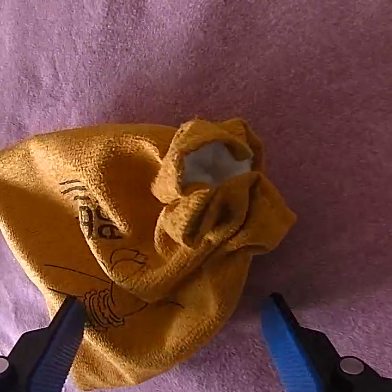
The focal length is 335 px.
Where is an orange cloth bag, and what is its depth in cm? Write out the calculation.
Pixel: (130, 253)
Edge pixels: (101, 124), (205, 344)
Apparent size = √((205 - 101)² + (344 - 124)²) = 243 px
True size ≈ 7.5 cm
Distance from the camera = focal length · true size / apparent size = 335 · 7.5 / 243 = 10.3 cm
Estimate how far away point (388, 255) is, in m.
0.10
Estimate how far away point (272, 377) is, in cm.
12.4
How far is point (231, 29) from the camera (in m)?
0.11
